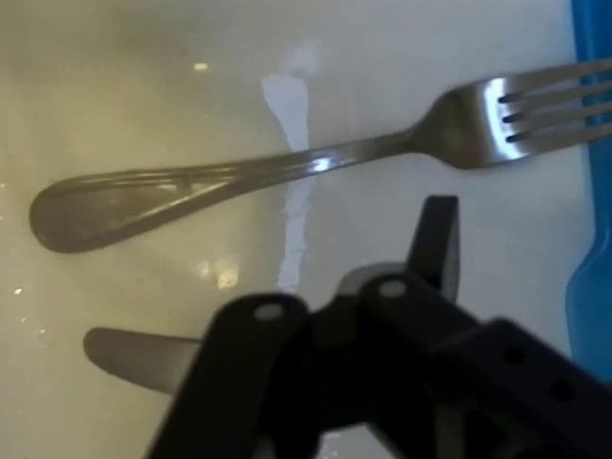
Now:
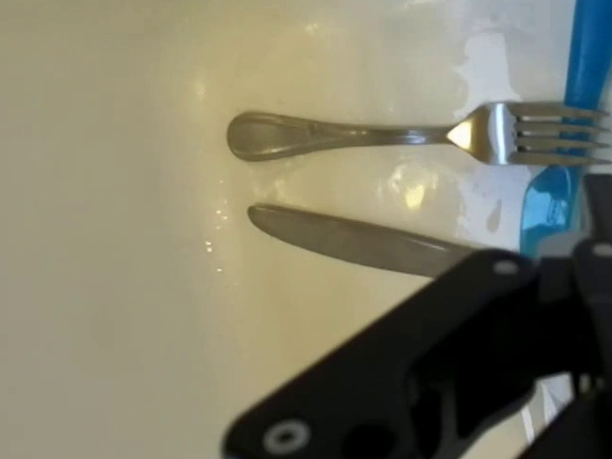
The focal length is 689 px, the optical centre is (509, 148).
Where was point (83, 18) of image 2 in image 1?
out of view
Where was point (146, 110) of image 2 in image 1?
out of view
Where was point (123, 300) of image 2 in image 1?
out of view
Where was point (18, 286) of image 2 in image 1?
out of view
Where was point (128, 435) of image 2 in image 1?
out of view
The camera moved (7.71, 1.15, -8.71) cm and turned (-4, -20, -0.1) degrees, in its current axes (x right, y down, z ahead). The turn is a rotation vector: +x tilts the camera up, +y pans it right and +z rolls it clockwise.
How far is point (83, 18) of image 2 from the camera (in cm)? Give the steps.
In image 1: out of view, so can't triangulate
Depth ≈ 32.2 cm
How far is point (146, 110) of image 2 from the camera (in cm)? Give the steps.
In image 1: out of view, so can't triangulate
Depth ≈ 35.4 cm
